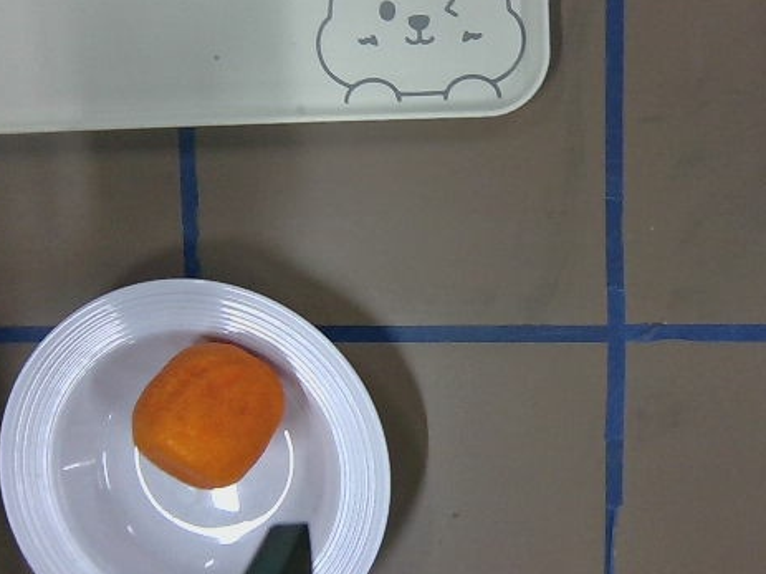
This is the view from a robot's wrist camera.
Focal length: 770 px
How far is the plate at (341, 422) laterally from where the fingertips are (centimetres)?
9.1 cm left.
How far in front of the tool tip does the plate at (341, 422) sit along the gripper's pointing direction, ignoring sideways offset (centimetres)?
25.7 cm.
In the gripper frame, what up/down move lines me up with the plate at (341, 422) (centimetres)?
6.2 cm down.
